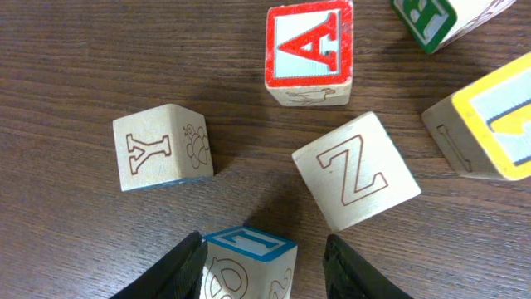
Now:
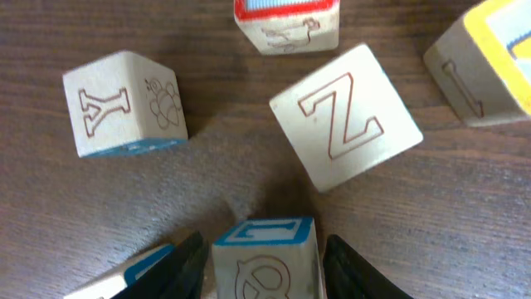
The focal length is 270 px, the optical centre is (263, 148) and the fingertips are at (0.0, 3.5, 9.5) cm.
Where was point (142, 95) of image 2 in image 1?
[181, 141]
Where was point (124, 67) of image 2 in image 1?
[167, 117]
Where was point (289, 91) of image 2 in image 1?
[309, 147]
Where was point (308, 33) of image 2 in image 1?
[324, 95]
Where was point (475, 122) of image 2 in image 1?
[466, 174]
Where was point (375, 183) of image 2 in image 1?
[380, 222]
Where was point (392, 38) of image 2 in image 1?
[395, 98]
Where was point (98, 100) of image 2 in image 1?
[143, 143]
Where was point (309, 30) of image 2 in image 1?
[326, 94]
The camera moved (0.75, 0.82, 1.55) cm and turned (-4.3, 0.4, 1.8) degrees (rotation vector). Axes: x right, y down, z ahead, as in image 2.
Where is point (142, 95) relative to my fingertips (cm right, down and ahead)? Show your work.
Match in image 1: (181, 141)
Lens distortion: small
Without the rotation = (181, 141) rotated by (4.3, -0.4, -1.8) degrees = (178, 123)
Parallax in x = 178 - 142 = 36 px
Pixels from centre = 178 - 263 = -85 px
Depth = (focal length · move right - pixels from centre · move ahead) / parallax = (270 · 0.75 - (-85) · 1.55) / 36 = (202.5 - (-131.75)) / 36 = 334.25 / 36 = 9.3 cm
Right of the camera = (x - centre x) · depth / focal length = (142 - 263) · 9.3 / 270 = -4.2 cm
Down from the camera = (y - centre y) · depth / focal length = (95 - 148) · 9.3 / 270 = -1.8 cm
From the fingertips = (right, down, depth) - fingertips = (-4.2, -1.8, 9.3) - (0.0, 3.5, 9.5) = (-4.2, -5.3, -0.2) cm
Is that point where the fingertips would close? no
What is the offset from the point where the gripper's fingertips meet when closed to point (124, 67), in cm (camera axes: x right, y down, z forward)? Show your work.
Match in image 1: (167, 117)
Lens distortion: small
Without the rotation = (167, 117) rotated by (4.3, -0.4, -1.8) degrees = (163, 99)
Parallax in x = 163 - 124 = 39 px
Pixels from centre = 163 - 263 = -100 px
Depth = (focal length · move right - pixels from centre · move ahead) / parallax = (270 · 0.75 - (-100) · 1.55) / 39 = (202.5 - (-155)) / 39 = 357.5 / 39 = 9.2 cm
Right of the camera = (x - centre x) · depth / focal length = (124 - 263) · 9.2 / 270 = -4.7 cm
Down from the camera = (y - centre y) · depth / focal length = (67 - 148) · 9.2 / 270 = -2.8 cm
From the fingertips = (right, down, depth) - fingertips = (-4.7, -2.8, 9.2) - (0.0, 3.5, 9.5) = (-4.7, -6.3, -0.3) cm
Is that point where the fingertips would close? no
